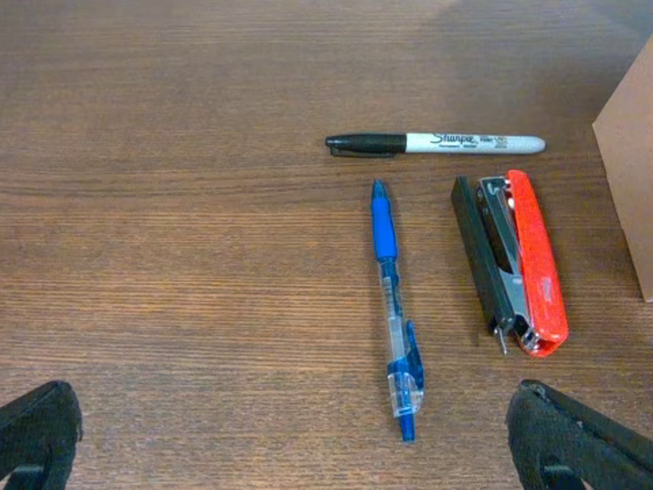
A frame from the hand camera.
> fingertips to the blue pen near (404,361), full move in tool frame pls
Right: 4.9 cm, down: 6.3 cm, forward: 8.7 cm
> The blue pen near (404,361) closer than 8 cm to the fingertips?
Nope
